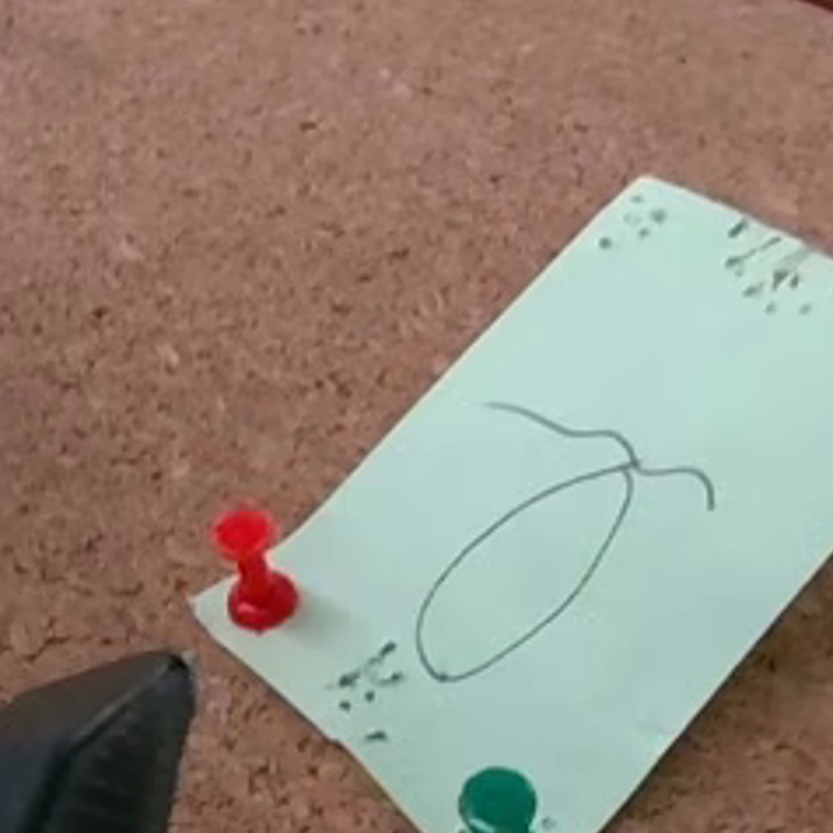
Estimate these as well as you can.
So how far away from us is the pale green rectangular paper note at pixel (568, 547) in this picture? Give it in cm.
14.3 centimeters
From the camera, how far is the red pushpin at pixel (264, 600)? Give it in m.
0.147 meters
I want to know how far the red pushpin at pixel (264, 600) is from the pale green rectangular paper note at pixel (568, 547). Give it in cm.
3.3 centimeters
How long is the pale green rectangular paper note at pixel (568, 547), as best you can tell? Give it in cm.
7.3 centimeters
